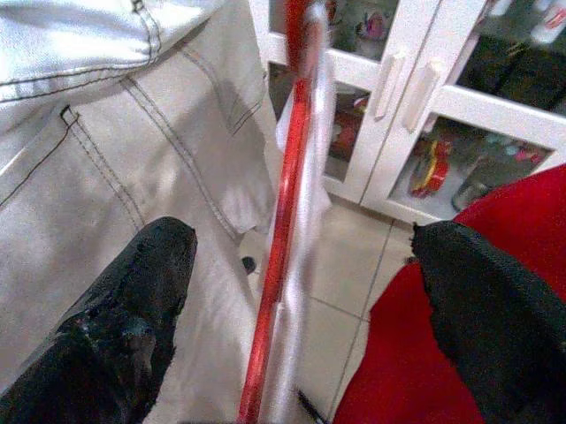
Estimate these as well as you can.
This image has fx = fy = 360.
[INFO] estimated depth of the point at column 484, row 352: 7.1 cm.
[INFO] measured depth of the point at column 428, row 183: 88.2 cm.
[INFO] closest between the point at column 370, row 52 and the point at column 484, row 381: The point at column 484, row 381.
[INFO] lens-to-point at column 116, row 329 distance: 6.1 cm.
